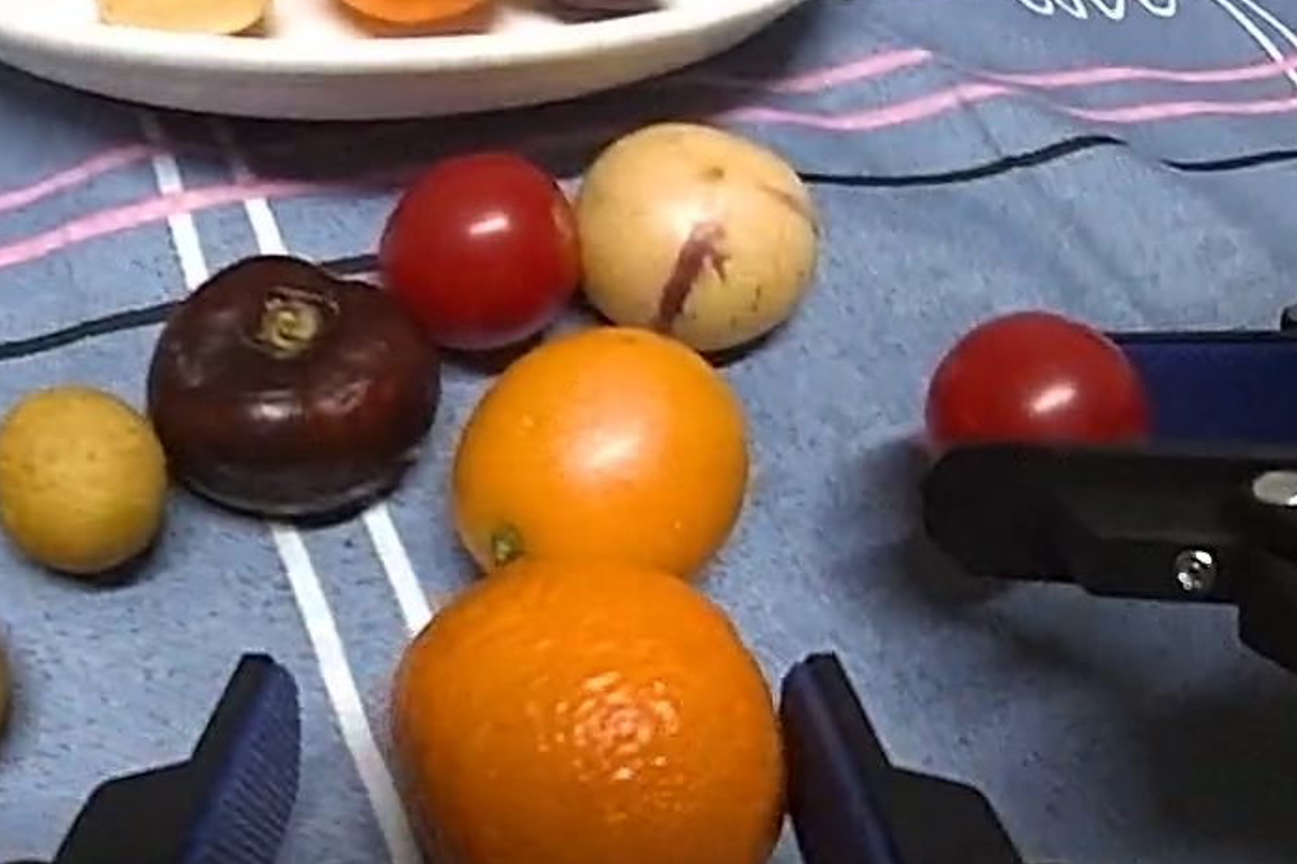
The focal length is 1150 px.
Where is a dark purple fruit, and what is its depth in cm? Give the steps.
Pixel: (293, 387)
Edge pixels: (155, 346), (423, 439)
Size in pixels = sqrt((423 - 155)^2 + (439 - 346)^2) = 284 px
Real size: about 4.0 cm
Depth = focal length * real size / size in pixels = 1150 * 4.0 / 284 = 16.2 cm
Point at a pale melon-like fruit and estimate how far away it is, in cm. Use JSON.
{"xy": [695, 237], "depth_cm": 17.1}
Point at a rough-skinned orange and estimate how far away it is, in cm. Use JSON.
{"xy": [586, 760], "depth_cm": 10.2}
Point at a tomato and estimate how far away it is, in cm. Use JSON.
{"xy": [1031, 381], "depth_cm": 13.9}
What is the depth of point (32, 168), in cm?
19.3
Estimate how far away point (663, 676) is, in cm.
10.7
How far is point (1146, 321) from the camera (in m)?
0.205
